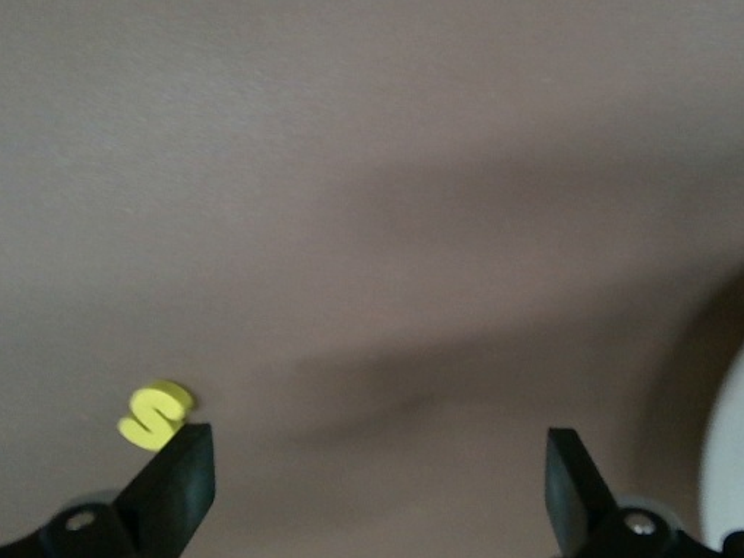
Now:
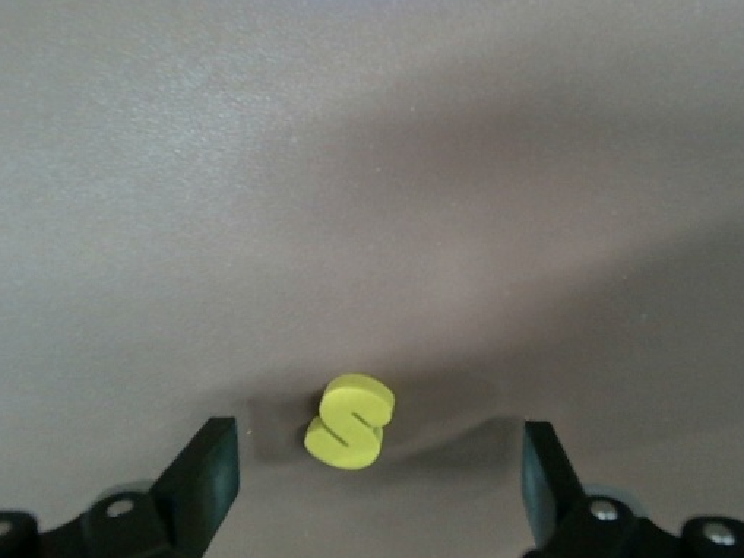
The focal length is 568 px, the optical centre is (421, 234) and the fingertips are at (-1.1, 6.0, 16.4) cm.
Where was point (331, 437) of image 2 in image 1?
[138, 425]
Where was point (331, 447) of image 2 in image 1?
[139, 433]
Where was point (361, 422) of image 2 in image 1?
[160, 415]
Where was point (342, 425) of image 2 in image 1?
[146, 417]
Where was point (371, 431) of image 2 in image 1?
[166, 421]
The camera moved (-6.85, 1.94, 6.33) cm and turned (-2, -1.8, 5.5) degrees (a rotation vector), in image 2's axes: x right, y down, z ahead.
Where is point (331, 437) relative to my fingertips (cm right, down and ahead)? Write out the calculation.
Match in image 1: (138, 425)
Lens distortion: small
Without the rotation = (138, 425) rotated by (2, 1.8, -5.5) degrees = (181, 425)
Parallax in x = 181 - 331 = -150 px
Pixels from centre = 181 - 421 = -240 px
Depth = (focal length × move right - pixels from centre × move ahead) / parallax = (568 × (-6.85) - (-240) × 6.33) / (-150) = (-3890.8 - (-1519.2)) / (-150) = -2371.6 / (-150) = 15.8 cm
Right of the camera = (x - centre x) × depth / focal length = (331 - 421) × 15.8 / 568 = -2.5 cm
Down from the camera = (y - centre y) × depth / focal length = (437 - 234) × 15.8 / 568 = 5.6 cm
From the fingertips = (right, down, depth) - fingertips = (-2.5, 5.6, 15.8) - (-1.1, 6.0, 16.4) = (-1.4, -0.4, -0.6) cm
If I closed now, would that point be between the fingertips? yes
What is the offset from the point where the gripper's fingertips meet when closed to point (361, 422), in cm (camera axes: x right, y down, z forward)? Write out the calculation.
Match in image 1: (160, 415)
Lens distortion: small
Without the rotation = (160, 415) rotated by (2, 1.8, -5.5) degrees = (201, 414)
Parallax in x = 201 - 361 = -160 px
Pixels from centre = 201 - 421 = -220 px
Depth = (focal length × move right - pixels from centre × move ahead) / parallax = (568 × (-6.85) - (-220) × 6.33) / (-160) = (-3890.8 - (-1392.6)) / (-160) = -2498.2 / (-160) = 15.6 cm
Right of the camera = (x - centre x) × depth / focal length = (361 - 421) × 15.6 / 568 = -1.6 cm
Down from the camera = (y - centre y) × depth / focal length = (422 - 234) × 15.6 / 568 = 5.2 cm
From the fingertips = (right, down, depth) - fingertips = (-1.6, 5.2, 15.6) - (-1.1, 6.0, 16.4) = (-0.5, -0.8, -0.8) cm
If I closed now, would that point be between the fingertips? yes
